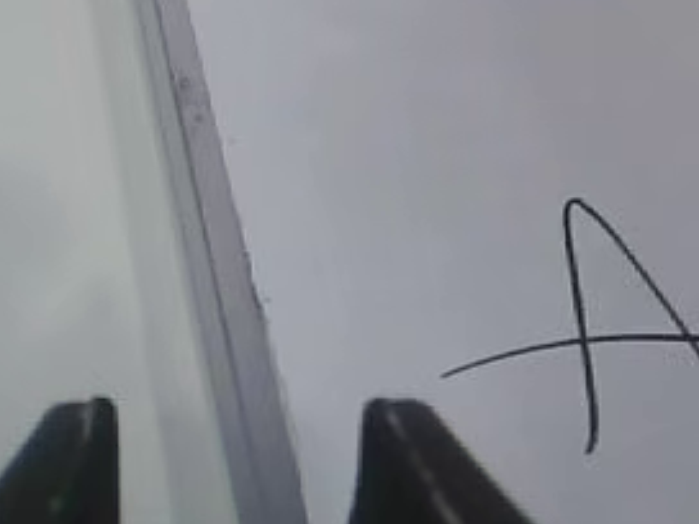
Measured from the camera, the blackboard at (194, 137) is 38 cm away.
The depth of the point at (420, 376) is 34 cm.
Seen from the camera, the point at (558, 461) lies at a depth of 33 cm.
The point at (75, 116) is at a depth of 39 cm.
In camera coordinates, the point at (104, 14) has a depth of 41 cm.
